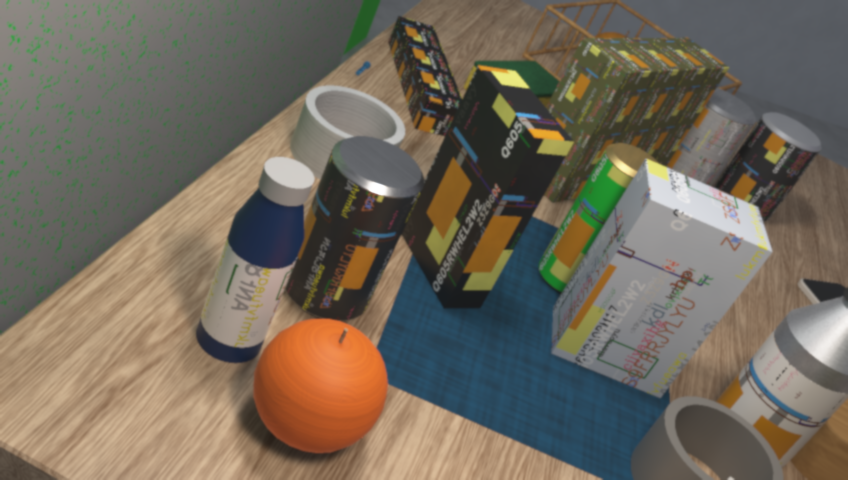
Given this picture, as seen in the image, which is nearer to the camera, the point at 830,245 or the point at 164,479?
the point at 164,479

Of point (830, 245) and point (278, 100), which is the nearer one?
point (830, 245)

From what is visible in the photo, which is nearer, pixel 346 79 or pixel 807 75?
pixel 346 79

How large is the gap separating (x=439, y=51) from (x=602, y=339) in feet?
1.436

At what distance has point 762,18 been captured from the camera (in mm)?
3485

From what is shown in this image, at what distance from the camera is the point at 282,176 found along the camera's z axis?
0.530 meters

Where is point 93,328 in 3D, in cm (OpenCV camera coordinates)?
(-20.5, 5.5, 57.4)

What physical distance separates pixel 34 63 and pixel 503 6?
2.615 ft

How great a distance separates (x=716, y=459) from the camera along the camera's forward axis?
27.15 inches

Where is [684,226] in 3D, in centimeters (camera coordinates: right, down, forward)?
(18.4, -1.0, 65.3)

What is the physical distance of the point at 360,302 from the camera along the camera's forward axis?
2.155 ft

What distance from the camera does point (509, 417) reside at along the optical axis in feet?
2.147

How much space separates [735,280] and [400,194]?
0.258 metres

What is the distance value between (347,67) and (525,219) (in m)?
0.380

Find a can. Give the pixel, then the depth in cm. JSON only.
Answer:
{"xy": [353, 227], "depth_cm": 60.9}

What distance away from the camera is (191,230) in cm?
68.2

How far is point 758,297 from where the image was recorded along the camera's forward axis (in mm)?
937

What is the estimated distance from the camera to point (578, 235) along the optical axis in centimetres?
77.0
